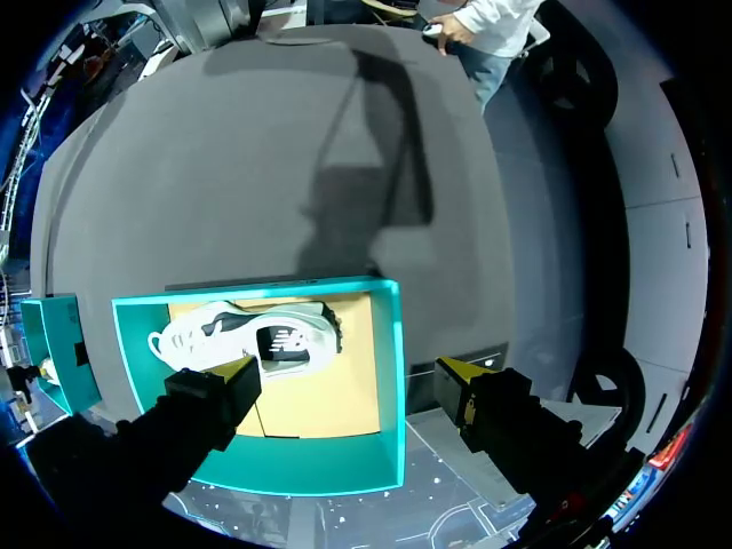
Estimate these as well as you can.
| the surface at column 336, row 221 depth (from camera) (millimetres) | 366 |
| the surface at column 376, row 71 depth value (millimetres) | 366 |
| camera range to the surface at column 150, row 259 (millimetres) | 329 |
| dist the surface at column 550, row 291 to the surface at column 376, row 71 (millimetres) | 1364 |
